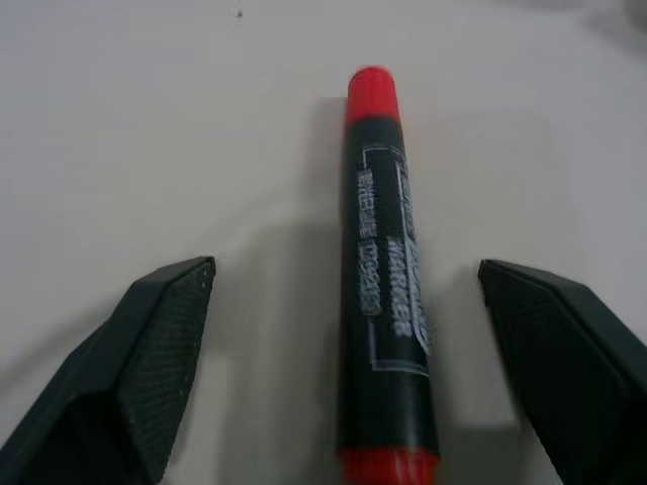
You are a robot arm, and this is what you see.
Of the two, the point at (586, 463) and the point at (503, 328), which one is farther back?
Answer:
the point at (503, 328)
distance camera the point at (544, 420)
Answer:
7.3 cm
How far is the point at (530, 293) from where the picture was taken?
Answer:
7.8 cm
